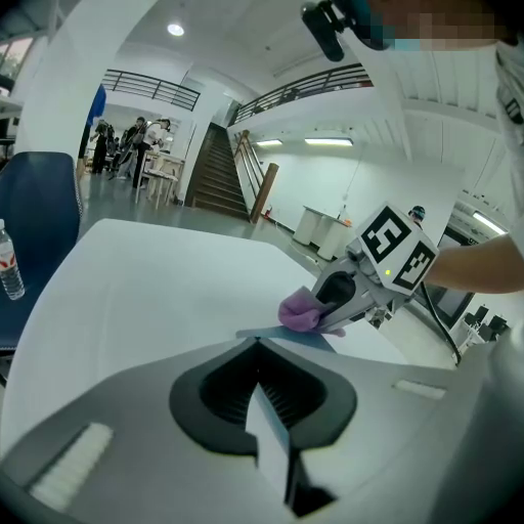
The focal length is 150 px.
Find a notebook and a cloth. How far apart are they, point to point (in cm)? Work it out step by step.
Notebook: pixel (287, 335), depth ≈ 21.8 cm
Cloth: pixel (302, 309), depth ≈ 21.5 cm
Difference in the image plane ≈ 4.6 cm
Depth difference = 21.8 − 21.5 = 0.3 cm
Straight-line distance = √(difference in the image plane² + depth difference²) = √(4.6² + 0.3²) = 4.6 cm
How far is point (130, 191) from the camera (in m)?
2.01
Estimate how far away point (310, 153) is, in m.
3.20
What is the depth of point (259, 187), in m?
3.03
